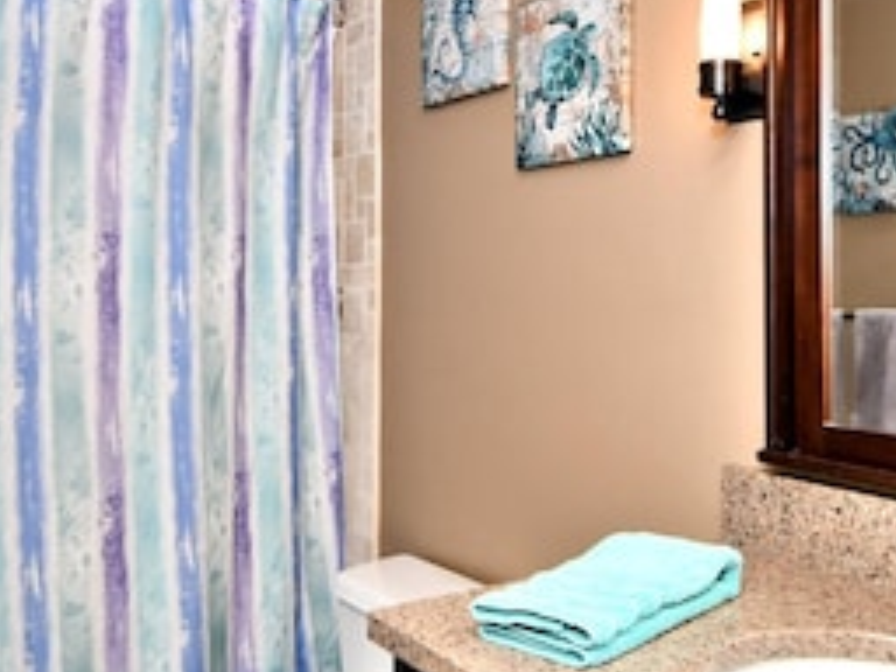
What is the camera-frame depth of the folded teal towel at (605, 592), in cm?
109.1
